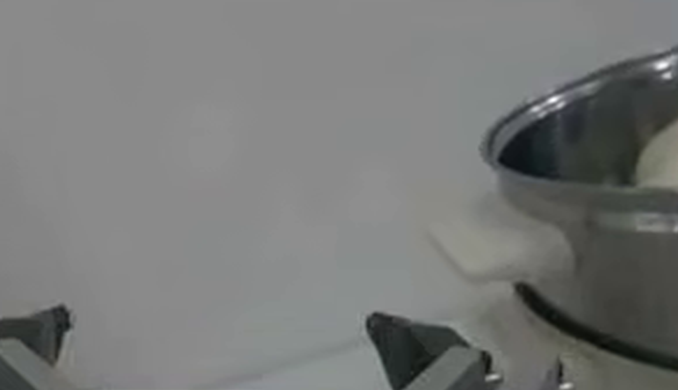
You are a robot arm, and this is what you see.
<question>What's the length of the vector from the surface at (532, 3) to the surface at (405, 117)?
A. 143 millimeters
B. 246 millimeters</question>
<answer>A</answer>
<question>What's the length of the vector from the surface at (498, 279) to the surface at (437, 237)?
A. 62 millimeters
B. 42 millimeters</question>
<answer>B</answer>
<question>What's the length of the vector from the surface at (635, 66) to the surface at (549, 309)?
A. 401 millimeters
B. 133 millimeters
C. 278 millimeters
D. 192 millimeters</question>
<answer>D</answer>
